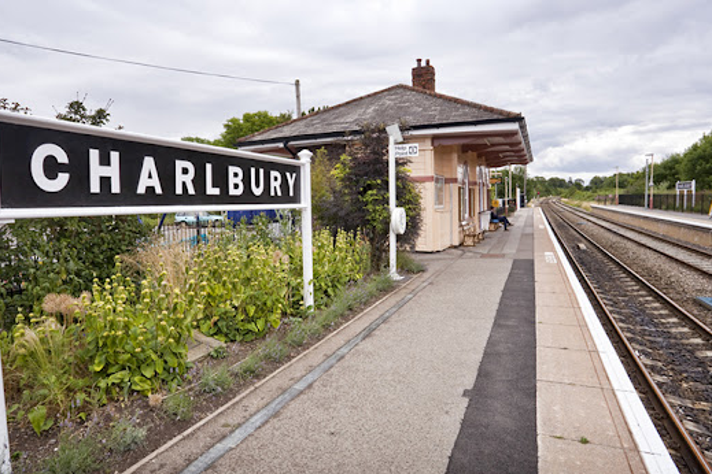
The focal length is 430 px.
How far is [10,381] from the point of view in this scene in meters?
3.19

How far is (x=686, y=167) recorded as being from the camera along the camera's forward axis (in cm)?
6707

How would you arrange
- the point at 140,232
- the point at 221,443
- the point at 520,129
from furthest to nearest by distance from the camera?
the point at 520,129 > the point at 140,232 > the point at 221,443

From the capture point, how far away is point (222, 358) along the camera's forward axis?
13.9 feet

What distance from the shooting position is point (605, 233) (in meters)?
24.1

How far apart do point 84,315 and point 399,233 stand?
590 cm

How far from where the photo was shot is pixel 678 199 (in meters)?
42.7

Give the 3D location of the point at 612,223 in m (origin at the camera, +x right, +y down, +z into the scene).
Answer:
(18.02, -0.95, 31.17)

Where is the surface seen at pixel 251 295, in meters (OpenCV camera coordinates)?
(-1.18, 0.65, 4.77)

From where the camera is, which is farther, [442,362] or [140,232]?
[140,232]

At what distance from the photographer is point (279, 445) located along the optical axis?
288 cm

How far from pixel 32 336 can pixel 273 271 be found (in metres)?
2.48

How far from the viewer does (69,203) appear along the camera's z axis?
8.54 feet

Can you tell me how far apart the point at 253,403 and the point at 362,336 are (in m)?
2.00

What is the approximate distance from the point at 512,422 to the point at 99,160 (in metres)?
3.48

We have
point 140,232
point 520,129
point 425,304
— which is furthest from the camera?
point 520,129

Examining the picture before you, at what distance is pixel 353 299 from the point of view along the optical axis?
21.1 feet

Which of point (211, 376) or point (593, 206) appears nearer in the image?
point (211, 376)

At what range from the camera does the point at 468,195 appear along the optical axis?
18.9 metres

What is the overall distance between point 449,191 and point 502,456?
40.6ft

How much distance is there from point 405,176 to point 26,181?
748cm

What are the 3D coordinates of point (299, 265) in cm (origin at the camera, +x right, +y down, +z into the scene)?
(-87, 43, 653)

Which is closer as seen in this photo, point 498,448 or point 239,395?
point 498,448
